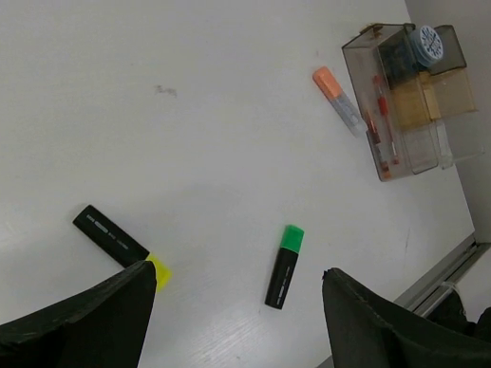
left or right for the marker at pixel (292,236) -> right
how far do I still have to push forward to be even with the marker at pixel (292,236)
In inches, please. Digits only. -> 8.3
